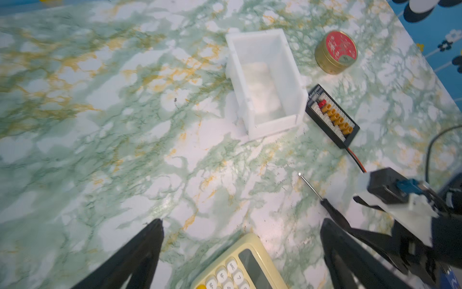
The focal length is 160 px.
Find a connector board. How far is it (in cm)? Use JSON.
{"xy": [326, 112], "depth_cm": 38.1}
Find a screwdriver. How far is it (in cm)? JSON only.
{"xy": [337, 217], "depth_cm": 32.6}
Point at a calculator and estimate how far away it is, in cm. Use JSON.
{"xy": [244, 268], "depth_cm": 26.3}
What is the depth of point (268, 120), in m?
0.358
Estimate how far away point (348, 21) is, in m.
0.499
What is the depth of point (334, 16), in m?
0.490
